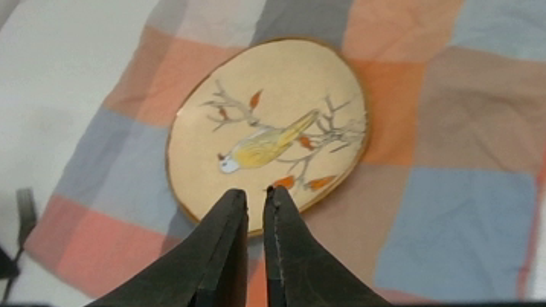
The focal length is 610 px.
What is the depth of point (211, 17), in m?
0.649
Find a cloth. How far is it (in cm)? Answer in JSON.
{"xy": [465, 58], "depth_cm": 48.3}
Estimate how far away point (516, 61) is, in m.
0.465
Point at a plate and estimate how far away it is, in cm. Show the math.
Location: (279, 116)
Edge pixels: (169, 182), (360, 87)
Span in the image = √((360 − 169)² + (182 − 87)²) = 213 px
True span ≈ 19.2 cm
Depth = focal length × true span / span in the image = 610 × 19.2 / 213 = 55.0 cm
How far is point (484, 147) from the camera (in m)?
0.448
